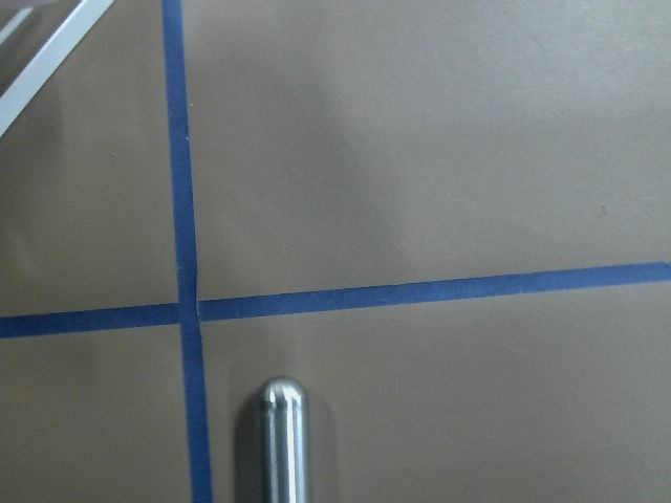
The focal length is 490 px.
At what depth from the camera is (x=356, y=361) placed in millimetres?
229

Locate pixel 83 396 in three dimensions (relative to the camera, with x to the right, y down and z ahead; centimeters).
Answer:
(-11.7, 6.6, 22.5)

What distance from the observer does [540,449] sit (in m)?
0.23

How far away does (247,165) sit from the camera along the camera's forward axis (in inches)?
9.29

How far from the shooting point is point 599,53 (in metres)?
0.25

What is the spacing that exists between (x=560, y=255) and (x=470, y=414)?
8.8cm

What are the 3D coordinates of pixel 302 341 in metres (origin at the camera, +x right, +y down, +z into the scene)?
(-0.016, 0.041, 0.229)

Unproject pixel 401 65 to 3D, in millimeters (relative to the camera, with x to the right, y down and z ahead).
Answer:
(32, -94, 242)

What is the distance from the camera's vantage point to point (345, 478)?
8.82 inches

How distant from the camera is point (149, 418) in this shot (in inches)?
8.85

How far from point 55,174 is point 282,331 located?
13.2 centimetres

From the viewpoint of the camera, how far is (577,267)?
23.7cm

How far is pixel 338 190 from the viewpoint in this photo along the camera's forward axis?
9.30 inches

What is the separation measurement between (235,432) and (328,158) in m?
0.14

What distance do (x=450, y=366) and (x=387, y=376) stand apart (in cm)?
3.0

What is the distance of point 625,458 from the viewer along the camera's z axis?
9.05 inches

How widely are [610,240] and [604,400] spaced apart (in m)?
0.08

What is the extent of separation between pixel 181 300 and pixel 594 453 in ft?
0.68
